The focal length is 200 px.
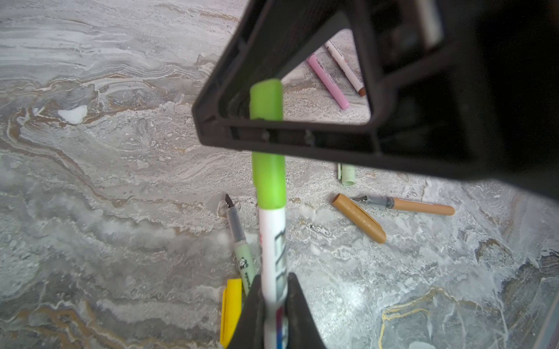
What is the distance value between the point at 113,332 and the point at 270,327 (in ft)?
0.424

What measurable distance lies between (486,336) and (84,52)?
1.543 feet

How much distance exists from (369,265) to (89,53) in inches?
13.49

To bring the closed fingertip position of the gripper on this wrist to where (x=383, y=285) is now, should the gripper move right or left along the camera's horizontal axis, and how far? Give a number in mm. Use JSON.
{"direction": "right", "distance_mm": 98}

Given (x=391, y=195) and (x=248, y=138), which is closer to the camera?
(x=248, y=138)

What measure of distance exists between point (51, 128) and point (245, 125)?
21.3 cm

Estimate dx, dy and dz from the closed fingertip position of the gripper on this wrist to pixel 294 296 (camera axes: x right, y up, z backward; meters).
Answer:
(0.007, 0.005, 0.018)

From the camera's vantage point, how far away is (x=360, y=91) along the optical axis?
26.2 cm

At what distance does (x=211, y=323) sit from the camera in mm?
144

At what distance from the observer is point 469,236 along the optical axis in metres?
0.221

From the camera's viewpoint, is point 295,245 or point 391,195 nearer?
point 295,245

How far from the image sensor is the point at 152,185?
0.169m

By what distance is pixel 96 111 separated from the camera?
0.595 ft

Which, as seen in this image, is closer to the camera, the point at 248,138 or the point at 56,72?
the point at 248,138

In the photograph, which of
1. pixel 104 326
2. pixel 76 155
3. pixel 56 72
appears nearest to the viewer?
pixel 104 326

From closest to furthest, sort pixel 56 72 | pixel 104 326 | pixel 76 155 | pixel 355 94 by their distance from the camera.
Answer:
pixel 104 326 → pixel 76 155 → pixel 56 72 → pixel 355 94

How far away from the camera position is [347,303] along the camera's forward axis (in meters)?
0.168

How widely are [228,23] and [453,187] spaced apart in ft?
1.140

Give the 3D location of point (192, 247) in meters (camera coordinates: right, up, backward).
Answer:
(-0.069, -0.058, -0.159)

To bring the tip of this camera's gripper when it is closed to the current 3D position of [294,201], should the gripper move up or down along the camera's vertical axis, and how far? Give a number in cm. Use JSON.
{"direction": "up", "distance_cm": 2.4}

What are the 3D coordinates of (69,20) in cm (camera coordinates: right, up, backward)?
(-22.3, 15.2, -21.0)

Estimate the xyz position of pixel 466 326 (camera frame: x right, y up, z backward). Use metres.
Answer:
(0.177, -0.136, -0.183)

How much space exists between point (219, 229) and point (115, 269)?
0.076 m

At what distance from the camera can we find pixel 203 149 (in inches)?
7.49

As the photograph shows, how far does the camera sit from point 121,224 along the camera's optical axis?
0.505ft

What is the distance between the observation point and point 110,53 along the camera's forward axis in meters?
0.206

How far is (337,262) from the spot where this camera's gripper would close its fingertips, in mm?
105
